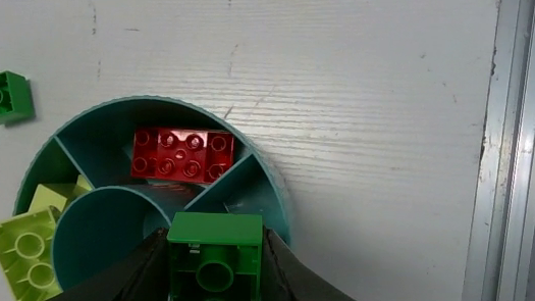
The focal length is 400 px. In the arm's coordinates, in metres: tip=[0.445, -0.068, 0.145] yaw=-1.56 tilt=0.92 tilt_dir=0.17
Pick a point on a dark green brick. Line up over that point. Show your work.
Dark green brick: pixel (215, 283)
Spot straight below the gripper: (216, 237)
Error right in the picture ~ 0.003 m
Error up in the picture ~ -0.015 m
Picture right, in the arm's axes = (cos(yaw), sin(yaw)) = (cos(-1.56), sin(-1.56)) = (0.011, -1.000)
Picture up, in the arm's axes = (-sin(yaw), cos(yaw)) = (1.000, 0.011)
Move = error right * picture right + error up * picture up = 0.003 * (0.011, -1.000) + (-0.015) * (1.000, 0.011) = (-0.015, -0.003) m
Goal = tip + move = (0.445, -0.068) + (-0.015, -0.003) = (0.430, -0.071) m
Length of the move = sqrt((-0.015)**2 + (-0.003)**2) = 0.015 m
Lined up already (within 0.02 m)? 0.015 < 0.02, so yes
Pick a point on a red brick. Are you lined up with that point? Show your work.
Red brick: pixel (183, 155)
Spot straight below the gripper: (216, 237)
Error right in the picture ~ -0.042 m
Error up in the picture ~ 0.039 m
Picture right, in the arm's axes = (cos(yaw), sin(yaw)) = (cos(-1.56), sin(-1.56)) = (0.011, -1.000)
Picture up, in the arm's axes = (-sin(yaw), cos(yaw)) = (1.000, 0.011)
Move = error right * picture right + error up * picture up = -0.042 * (0.011, -1.000) + 0.039 * (1.000, 0.011) = (0.039, 0.042) m
Goal = tip + move = (0.445, -0.068) + (0.039, 0.042) = (0.484, -0.026) m
Length of the move = sqrt(0.039**2 + 0.042**2) = 0.057 m
Lined up (within 0.02 m)? 0.057 >= 0.02, so no
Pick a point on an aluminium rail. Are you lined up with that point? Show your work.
Aluminium rail: pixel (519, 146)
Spot straight below the gripper: (216, 237)
Error right in the picture ~ 0.164 m
Error up in the picture ~ 0.049 m
Picture right, in the arm's axes = (cos(yaw), sin(yaw)) = (cos(-1.56), sin(-1.56)) = (0.011, -1.000)
Picture up, in the arm's axes = (-sin(yaw), cos(yaw)) = (1.000, 0.011)
Move = error right * picture right + error up * picture up = 0.164 * (0.011, -1.000) + 0.049 * (1.000, 0.011) = (0.051, -0.163) m
Goal = tip + move = (0.445, -0.068) + (0.051, -0.163) = (0.496, -0.231) m
Length of the move = sqrt(0.051**2 + (-0.163)**2) = 0.171 m
Lined up (within 0.02 m)? 0.171 >= 0.02, so no
